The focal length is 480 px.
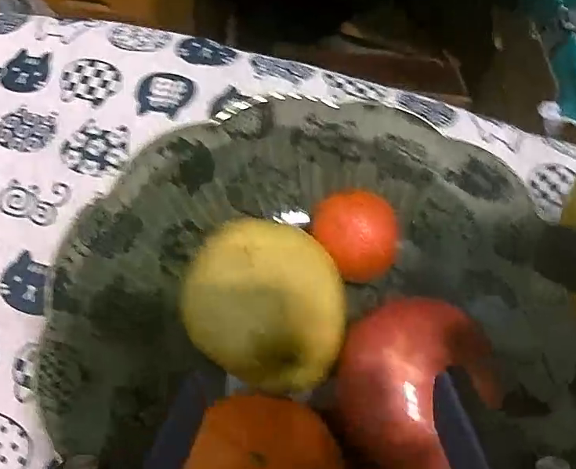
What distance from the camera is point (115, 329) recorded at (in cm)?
22.6

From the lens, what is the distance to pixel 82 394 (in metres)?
0.192

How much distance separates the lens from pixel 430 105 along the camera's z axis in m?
0.298

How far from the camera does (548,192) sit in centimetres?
27.6

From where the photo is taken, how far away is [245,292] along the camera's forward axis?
0.175m

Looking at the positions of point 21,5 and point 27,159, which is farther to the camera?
point 21,5

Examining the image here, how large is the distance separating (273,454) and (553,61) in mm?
503

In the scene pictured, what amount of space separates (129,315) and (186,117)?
0.392 feet

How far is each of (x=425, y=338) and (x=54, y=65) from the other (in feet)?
0.914

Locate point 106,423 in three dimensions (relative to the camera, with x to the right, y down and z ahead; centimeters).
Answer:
(-8.5, 8.7, 20.1)

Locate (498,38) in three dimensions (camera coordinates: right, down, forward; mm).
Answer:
(290, -276, 588)

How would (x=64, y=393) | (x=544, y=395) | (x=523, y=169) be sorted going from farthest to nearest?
1. (x=523, y=169)
2. (x=544, y=395)
3. (x=64, y=393)

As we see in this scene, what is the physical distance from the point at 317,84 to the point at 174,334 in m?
0.173

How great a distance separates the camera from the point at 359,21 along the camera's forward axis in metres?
0.751

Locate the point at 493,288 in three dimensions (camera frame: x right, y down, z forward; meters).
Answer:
(0.111, 0.029, 0.242)

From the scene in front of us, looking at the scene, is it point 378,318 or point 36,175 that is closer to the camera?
point 378,318

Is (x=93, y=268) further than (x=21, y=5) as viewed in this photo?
No

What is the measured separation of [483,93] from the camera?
0.618 metres

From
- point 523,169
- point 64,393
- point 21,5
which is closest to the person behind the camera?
point 64,393

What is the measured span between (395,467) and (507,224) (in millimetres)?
163

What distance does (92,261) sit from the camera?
228mm

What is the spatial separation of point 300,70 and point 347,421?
0.216 meters

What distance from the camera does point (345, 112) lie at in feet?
0.909
